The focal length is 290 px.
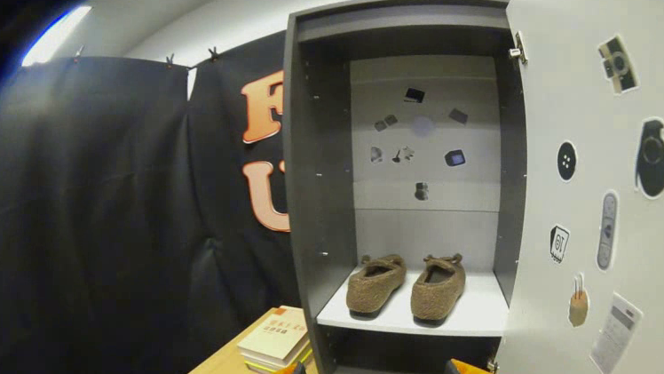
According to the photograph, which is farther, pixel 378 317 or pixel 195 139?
pixel 195 139

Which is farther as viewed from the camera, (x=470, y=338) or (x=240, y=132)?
(x=240, y=132)

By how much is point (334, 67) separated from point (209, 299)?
1.064 m

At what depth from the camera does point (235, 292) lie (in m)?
1.110

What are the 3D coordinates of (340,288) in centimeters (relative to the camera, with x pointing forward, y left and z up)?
(54.8, -1.3, -23.0)

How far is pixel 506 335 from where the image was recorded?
32.6cm

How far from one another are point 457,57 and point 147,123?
3.822ft

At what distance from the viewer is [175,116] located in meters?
1.133

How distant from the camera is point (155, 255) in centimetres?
95.8

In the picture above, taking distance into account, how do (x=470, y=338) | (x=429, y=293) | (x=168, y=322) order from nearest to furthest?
(x=429, y=293) → (x=470, y=338) → (x=168, y=322)

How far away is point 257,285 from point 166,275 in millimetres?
388

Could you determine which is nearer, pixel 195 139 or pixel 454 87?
pixel 454 87

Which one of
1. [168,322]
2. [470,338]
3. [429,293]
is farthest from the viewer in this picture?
[168,322]

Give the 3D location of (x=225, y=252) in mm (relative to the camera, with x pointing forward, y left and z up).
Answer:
(1111, 442, -284)

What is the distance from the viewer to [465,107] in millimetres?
606

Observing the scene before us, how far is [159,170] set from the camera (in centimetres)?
105.1

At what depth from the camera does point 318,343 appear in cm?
44.9

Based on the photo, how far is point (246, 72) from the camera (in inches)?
42.14

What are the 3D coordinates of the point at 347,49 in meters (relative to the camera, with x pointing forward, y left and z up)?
(0.544, -0.018, 0.333)

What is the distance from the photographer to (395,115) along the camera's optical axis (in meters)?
0.674

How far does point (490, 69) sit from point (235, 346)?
3.636 ft

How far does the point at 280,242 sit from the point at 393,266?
23.68 inches

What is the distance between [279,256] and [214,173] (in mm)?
470
